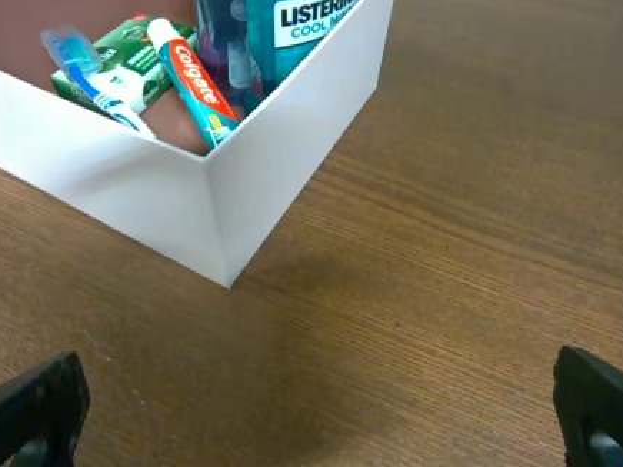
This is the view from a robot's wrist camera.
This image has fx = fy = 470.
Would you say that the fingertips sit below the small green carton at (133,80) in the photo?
Yes.
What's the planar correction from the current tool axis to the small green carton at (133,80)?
Slide 4.4 inches left and 0.9 inches up.
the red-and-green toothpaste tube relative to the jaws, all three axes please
The move is 2.4 inches left, 0.5 inches up and 7.9 inches forward.
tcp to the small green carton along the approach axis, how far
8.8 inches.
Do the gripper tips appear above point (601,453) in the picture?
Yes.
